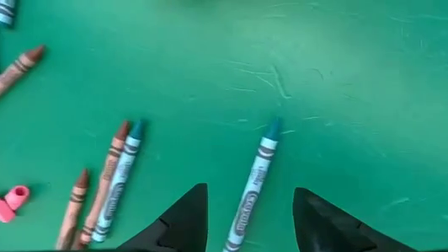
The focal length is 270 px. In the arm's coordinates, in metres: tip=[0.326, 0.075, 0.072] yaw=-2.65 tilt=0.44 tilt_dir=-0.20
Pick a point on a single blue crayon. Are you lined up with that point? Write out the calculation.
Single blue crayon: pixel (251, 190)
Where the gripper would land: (275, 179)
Error right in the image ≈ -0.012 m
Error up in the image ≈ -0.006 m
Image right, in the arm's axes = (cos(yaw), sin(yaw)) = (cos(-2.65), sin(-2.65)) = (-0.882, -0.472)
Image up, in the arm's axes = (-sin(yaw), cos(yaw)) = (0.472, -0.882)
Move = error right · image right + error up · image up = -0.012 · (-0.882, -0.472) + (-0.006) · (0.472, -0.882) = (0.008, 0.011) m
New position = tip + move = (0.326, 0.075) + (0.008, 0.011) = (0.334, 0.086) m
Length of the move = √(0.008² + 0.011²) = 0.014 m
Lined up (within 0.02 m)? 0.014 < 0.02, so yes
